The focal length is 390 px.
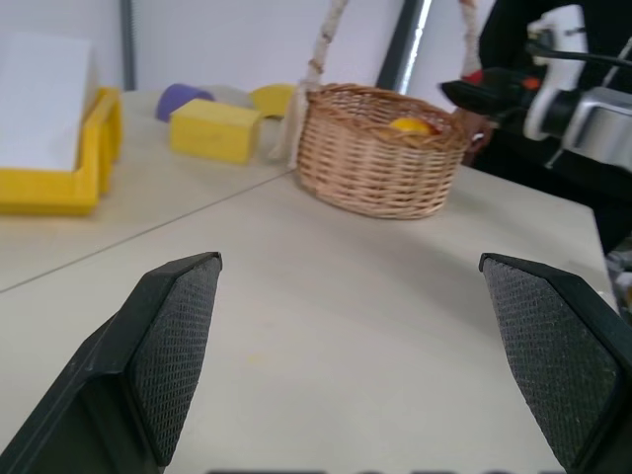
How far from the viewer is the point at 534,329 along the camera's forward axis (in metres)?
0.080

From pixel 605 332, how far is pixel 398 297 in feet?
0.866

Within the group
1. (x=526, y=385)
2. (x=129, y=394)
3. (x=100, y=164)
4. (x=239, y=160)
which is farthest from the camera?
(x=239, y=160)

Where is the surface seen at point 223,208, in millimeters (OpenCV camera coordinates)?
(-96, -31, 404)

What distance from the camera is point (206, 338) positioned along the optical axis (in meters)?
0.094

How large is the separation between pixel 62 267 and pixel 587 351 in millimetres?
317

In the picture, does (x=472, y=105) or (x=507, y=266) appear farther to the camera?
(x=472, y=105)

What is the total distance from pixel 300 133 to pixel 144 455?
435mm

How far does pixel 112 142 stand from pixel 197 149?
10.5 cm

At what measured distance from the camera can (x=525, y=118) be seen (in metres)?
0.371

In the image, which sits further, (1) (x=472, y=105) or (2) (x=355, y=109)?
(2) (x=355, y=109)

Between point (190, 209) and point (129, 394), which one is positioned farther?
point (190, 209)

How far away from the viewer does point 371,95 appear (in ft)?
1.853

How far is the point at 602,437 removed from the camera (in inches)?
2.39

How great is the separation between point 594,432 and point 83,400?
79mm

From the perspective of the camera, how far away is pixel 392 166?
0.417m

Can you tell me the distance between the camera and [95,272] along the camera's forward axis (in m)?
0.284

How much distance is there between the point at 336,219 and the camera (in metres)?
0.431

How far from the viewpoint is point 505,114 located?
38.2cm

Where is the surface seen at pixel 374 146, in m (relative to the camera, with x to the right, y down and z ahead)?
(0.061, -0.096, 0.407)

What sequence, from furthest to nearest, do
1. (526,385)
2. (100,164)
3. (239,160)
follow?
(239,160) > (100,164) > (526,385)

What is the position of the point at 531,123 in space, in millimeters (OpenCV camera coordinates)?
(203, -109, 365)

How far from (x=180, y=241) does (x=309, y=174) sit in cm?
18.6
